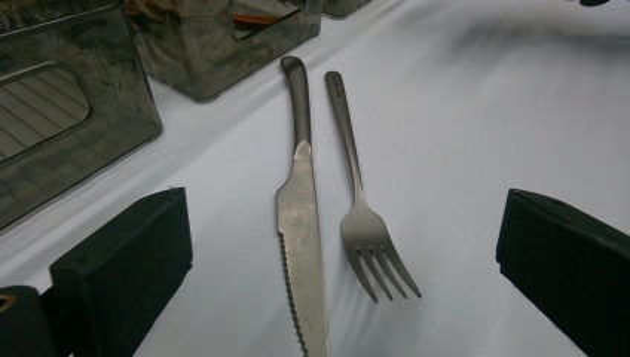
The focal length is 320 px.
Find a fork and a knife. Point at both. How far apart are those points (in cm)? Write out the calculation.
Fork: pixel (369, 244), depth ≈ 15.5 cm
Knife: pixel (296, 198), depth ≈ 17.2 cm
Offset in the image plane ≈ 4.2 cm
Depth offset = 17.2 - 15.5 = 1.7 cm
Straight-line distance = √(offset in the image plane² + depth offset²) = √(4.2² + 1.7²) = 4.5 cm
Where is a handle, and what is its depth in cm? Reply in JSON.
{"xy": [333, 78], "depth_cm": 24.8}
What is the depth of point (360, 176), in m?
0.185
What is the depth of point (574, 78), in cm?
27.8
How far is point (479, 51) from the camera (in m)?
0.302
